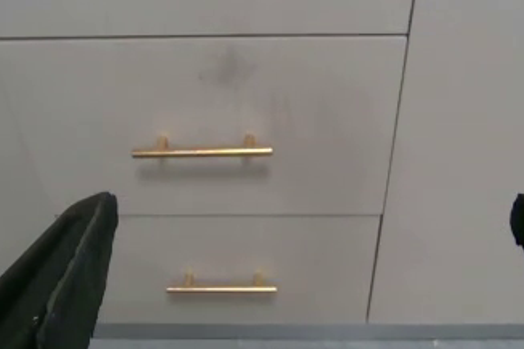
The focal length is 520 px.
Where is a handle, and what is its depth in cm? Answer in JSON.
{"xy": [197, 151], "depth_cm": 57.8}
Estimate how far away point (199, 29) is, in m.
0.50
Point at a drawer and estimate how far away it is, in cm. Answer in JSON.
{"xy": [302, 92], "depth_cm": 54.1}
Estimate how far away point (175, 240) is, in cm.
69.7
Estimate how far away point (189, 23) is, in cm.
49.2
